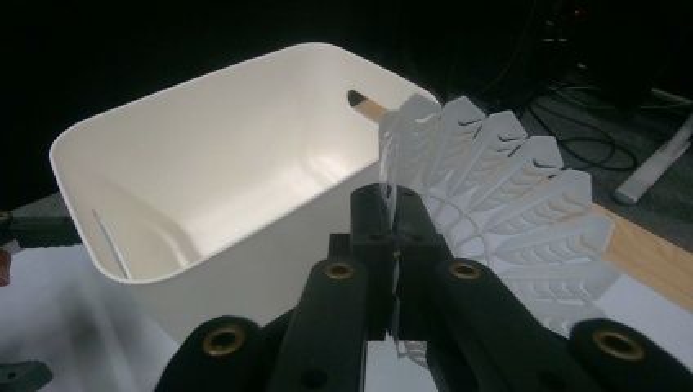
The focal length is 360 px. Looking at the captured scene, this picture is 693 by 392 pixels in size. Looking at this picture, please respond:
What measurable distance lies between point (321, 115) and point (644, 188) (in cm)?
134.1

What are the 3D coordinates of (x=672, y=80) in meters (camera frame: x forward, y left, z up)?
(1.585, -1.464, 0.515)

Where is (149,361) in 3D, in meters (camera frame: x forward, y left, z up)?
(0.290, 0.162, -0.137)

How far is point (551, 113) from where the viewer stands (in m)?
1.607

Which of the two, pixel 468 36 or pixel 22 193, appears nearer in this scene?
pixel 22 193

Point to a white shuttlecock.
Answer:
(497, 221)

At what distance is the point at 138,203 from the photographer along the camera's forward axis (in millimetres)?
334

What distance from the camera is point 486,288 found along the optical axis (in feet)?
0.218

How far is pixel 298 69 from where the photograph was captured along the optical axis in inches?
14.63

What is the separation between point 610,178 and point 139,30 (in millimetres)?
1656

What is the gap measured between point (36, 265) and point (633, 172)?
5.579 feet

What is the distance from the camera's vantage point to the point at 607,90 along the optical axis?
162.8 centimetres

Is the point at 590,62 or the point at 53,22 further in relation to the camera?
the point at 590,62

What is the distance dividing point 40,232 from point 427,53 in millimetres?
1460

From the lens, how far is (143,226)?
1.125 ft

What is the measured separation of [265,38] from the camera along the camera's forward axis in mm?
1269

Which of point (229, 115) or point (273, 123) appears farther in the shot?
point (273, 123)

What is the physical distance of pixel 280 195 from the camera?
0.416 metres
